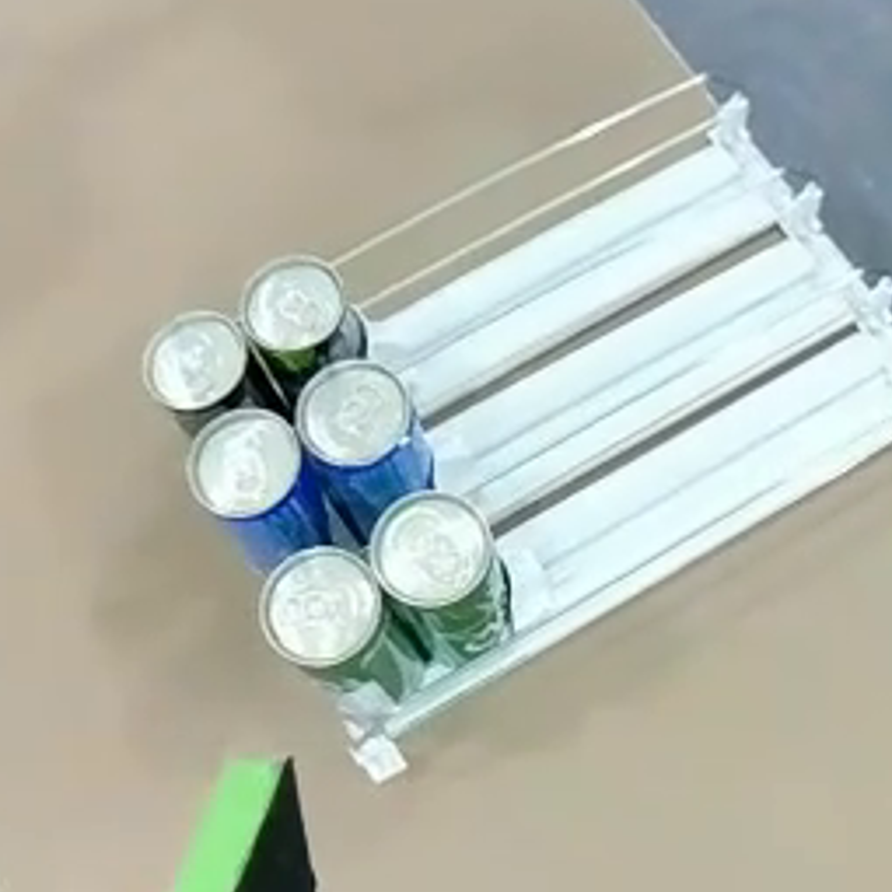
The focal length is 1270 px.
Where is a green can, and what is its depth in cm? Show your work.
Position in the image: (432, 547)
Endpoints: (393, 601), (496, 550)
Span in pixels = sqrt((496 - 393)^2 + (601 - 550)^2) = 115 px
Real span ≈ 5.2 cm
Distance = focal length * real span / span in pixels = 1270 * 5.2 / 115 = 57.4 cm
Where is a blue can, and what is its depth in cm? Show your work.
Position in the image: (253, 484)
Endpoints: (208, 510), (303, 465)
Span in pixels = sqrt((303 - 208)^2 + (510 - 465)^2) = 105 px
Real span ≈ 5.1 cm
Distance = focal length * real span / span in pixels = 1270 * 5.1 / 105 = 61.7 cm
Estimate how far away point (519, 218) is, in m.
0.782
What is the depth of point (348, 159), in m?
0.824
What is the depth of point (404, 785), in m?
0.658
